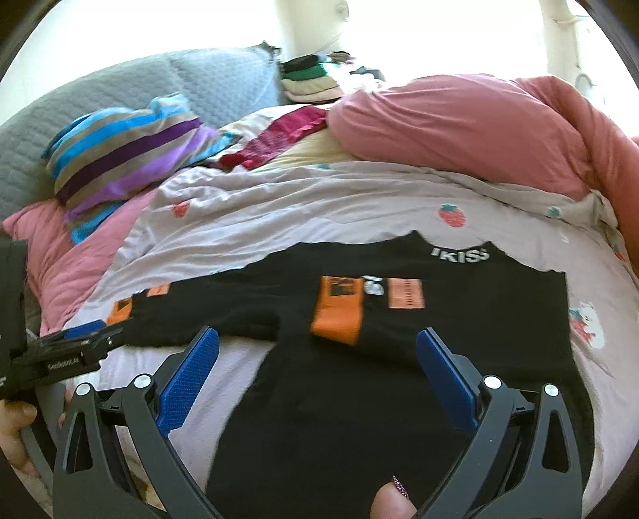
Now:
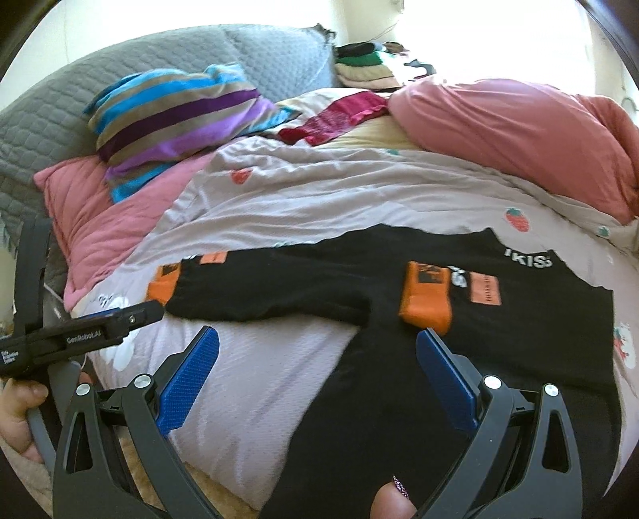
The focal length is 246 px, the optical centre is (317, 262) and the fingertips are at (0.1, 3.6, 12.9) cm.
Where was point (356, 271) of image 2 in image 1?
[274, 291]
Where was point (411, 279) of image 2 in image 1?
[324, 293]
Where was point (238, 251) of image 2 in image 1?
[178, 282]
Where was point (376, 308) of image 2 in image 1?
[288, 325]
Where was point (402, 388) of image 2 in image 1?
[312, 397]
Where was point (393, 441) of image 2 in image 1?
[306, 446]
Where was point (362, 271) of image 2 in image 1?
[278, 290]
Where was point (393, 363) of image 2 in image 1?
[303, 374]
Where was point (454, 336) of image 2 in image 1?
[364, 345]
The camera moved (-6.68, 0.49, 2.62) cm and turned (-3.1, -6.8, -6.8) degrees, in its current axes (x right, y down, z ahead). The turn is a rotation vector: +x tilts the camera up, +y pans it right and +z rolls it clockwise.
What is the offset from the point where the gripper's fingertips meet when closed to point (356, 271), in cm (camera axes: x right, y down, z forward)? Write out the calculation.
Same point in image 1: (274, 291)
Lens distortion: small
Corrected for the turn = (274, 291) rotated by (3.1, 6.8, 6.8) degrees = (301, 274)
Disparity in x = 301 - 356 = -55 px
Pixels from centre = 301 - 317 = -16 px
Depth = (focal length * move right - pixels from centre * move ahead) / disparity = (246 * (-6.68) - (-16) * 2.62) / (-55) = (-1643.28 - (-41.92)) / (-55) = -1601.36 / (-55) = 29.1 cm
Right of the camera = (x - centre x) * depth / focal length = (356 - 317) * 29.1 / 246 = 4.6 cm
Down from the camera = (y - centre y) * depth / focal length = (271 - 262) * 29.1 / 246 = 1.1 cm
Offset = (right, down, depth) - fingertips = (4.6, 1.1, 29.1) - (0.1, 3.6, 12.9) = (4.5, -2.5, 16.2) cm
If I closed now, would that point be between the fingertips? no
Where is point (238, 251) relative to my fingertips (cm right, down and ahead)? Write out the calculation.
Same point in image 1: (178, 282)
Lens distortion: too large to triangulate
Depth by eye ≈ 36.0 cm
Right of the camera ≈ -12.0 cm
Down from the camera ≈ -1.6 cm
Offset = (right, down, depth) - fingertips = (-12.0, -1.6, 36.0) - (0.1, 3.6, 12.9) = (-12.1, -5.2, 23.1) cm
If I closed now, would that point be between the fingertips? no
